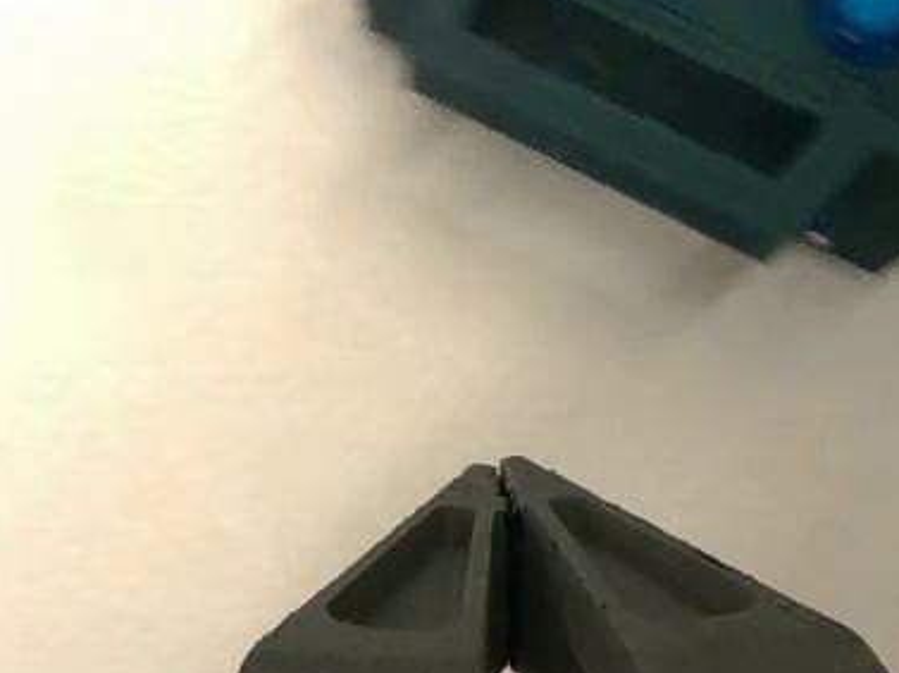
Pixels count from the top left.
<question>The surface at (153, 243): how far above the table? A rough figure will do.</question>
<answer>0.00 m.</answer>
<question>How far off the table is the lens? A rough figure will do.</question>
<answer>0.35 m.</answer>
